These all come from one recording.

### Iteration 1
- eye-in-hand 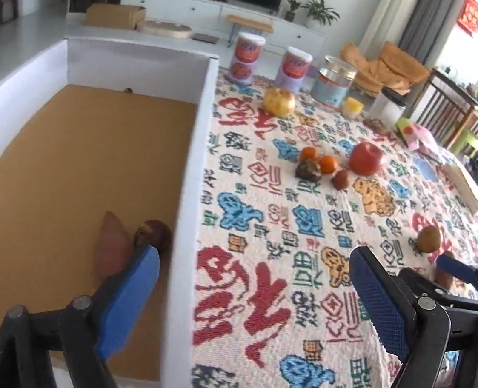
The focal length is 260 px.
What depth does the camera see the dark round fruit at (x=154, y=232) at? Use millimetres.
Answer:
242 millimeters

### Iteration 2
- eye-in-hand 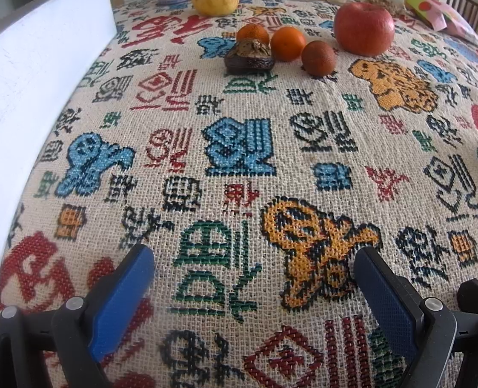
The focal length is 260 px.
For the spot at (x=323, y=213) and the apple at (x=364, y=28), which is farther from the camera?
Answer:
The apple at (x=364, y=28)

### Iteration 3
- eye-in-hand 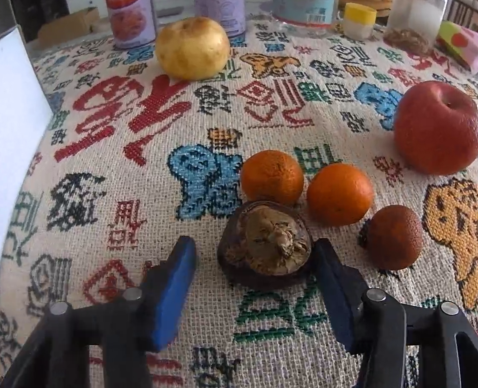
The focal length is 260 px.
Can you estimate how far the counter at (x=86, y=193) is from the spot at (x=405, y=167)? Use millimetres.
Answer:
209 millimeters

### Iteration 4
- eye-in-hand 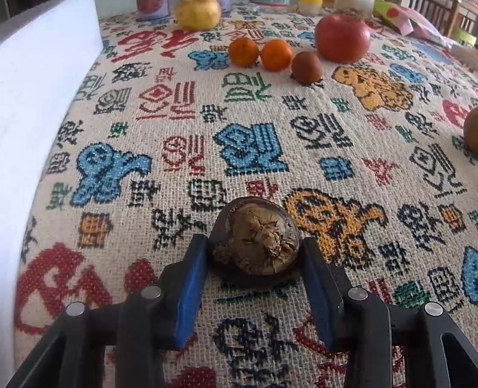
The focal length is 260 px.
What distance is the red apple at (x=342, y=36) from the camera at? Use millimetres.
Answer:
228 millimeters
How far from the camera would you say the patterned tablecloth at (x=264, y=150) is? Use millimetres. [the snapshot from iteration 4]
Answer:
170 millimeters
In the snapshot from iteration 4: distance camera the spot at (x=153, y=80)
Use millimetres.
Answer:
229 millimeters
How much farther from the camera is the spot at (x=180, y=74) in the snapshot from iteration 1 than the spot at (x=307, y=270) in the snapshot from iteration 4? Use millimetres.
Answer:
315 millimeters
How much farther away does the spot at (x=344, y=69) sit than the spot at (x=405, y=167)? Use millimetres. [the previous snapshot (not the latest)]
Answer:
77 millimeters
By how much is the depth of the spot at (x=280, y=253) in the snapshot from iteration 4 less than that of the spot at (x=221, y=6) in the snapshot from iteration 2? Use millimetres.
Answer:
176 millimeters
